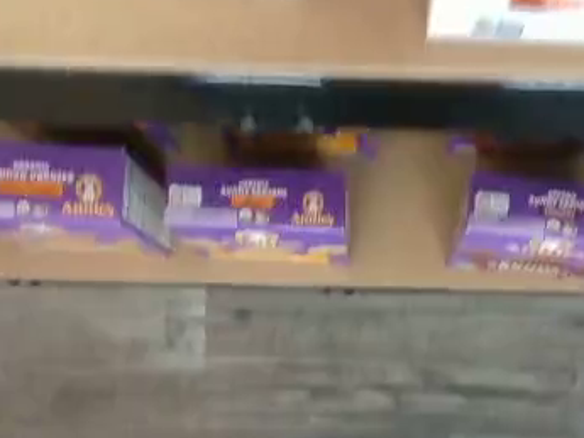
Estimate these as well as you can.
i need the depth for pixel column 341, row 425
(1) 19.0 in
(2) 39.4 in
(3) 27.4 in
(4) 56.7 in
2
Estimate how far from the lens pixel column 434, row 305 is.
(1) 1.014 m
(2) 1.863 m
1
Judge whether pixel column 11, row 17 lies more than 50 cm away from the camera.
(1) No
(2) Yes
1
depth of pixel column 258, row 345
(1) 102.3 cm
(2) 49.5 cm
1
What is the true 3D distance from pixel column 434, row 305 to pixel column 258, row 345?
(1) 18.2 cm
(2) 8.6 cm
1
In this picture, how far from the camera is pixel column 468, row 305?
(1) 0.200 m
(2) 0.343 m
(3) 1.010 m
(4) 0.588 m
3
